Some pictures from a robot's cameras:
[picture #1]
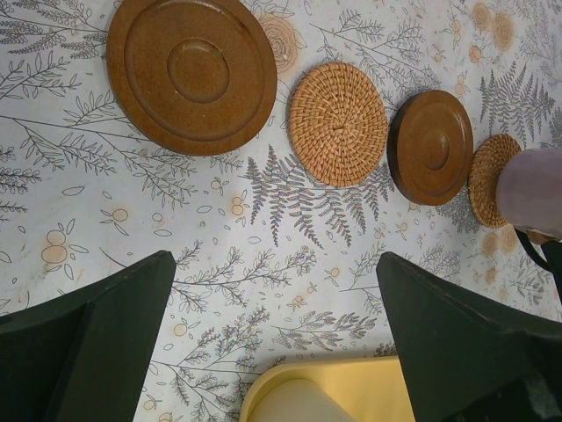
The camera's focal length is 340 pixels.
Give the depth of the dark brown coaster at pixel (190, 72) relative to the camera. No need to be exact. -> Roughly 22 cm
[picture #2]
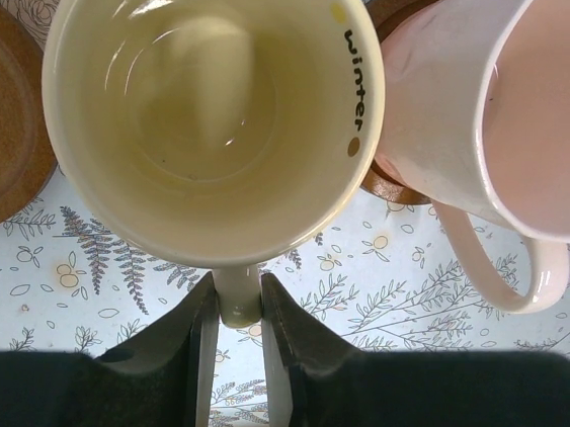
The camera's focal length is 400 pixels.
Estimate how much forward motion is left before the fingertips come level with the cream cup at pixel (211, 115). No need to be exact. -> Roughly 5 cm
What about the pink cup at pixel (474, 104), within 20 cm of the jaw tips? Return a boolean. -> True
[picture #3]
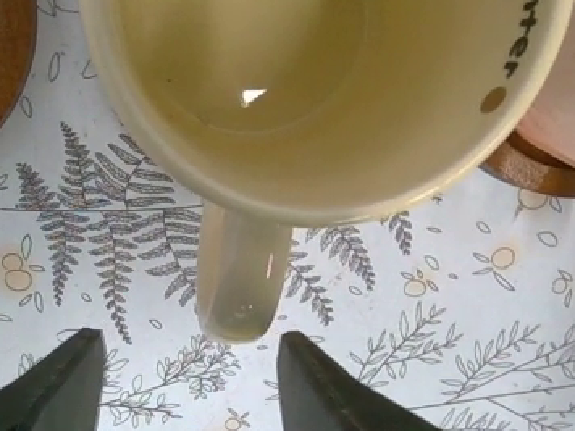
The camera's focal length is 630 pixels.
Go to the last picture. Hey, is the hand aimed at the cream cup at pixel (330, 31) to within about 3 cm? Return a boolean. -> False
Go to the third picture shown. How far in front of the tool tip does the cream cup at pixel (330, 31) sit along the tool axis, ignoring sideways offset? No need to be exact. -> Roughly 9 cm
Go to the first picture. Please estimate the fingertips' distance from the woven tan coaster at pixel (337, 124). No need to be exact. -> Roughly 16 cm
